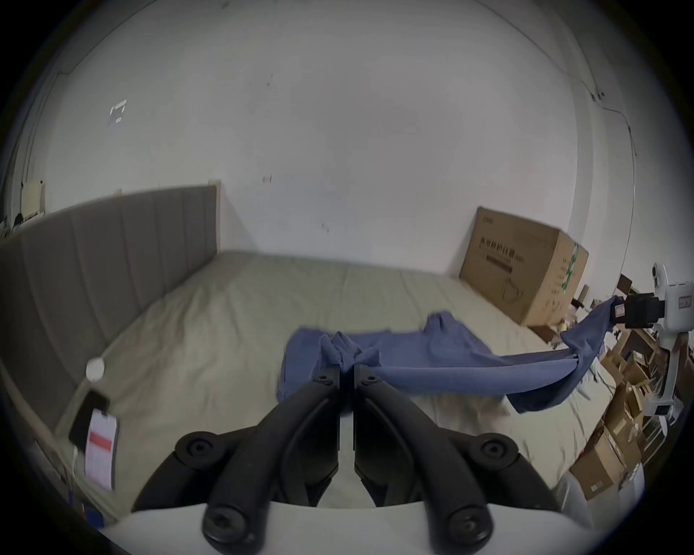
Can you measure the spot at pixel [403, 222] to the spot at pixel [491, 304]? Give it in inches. 26.0in
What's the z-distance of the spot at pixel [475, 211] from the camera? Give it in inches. 43.4in
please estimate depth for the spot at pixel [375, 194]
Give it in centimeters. 100.8cm
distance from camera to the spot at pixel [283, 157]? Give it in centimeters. 87.5cm
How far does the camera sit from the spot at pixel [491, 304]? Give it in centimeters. 91.2cm
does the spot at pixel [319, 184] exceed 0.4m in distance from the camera Yep
